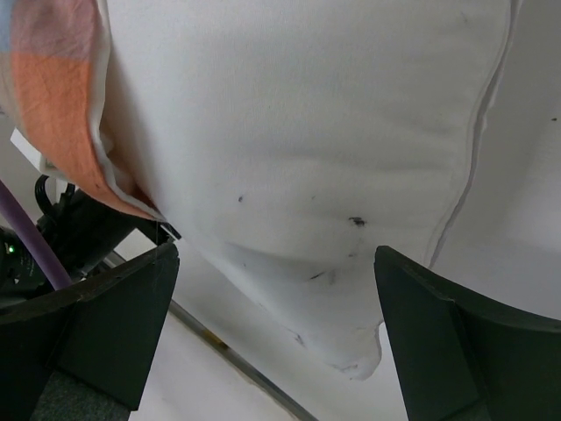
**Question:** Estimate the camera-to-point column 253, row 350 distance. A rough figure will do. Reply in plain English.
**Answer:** Maybe 37 cm.

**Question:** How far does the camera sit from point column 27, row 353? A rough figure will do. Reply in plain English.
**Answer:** I'd estimate 7 cm.

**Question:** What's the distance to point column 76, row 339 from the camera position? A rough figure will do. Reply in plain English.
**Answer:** 8 cm.

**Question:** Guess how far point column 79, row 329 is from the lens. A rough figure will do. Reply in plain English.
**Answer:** The camera is 8 cm from point column 79, row 329.

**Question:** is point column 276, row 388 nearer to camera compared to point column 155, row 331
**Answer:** nope

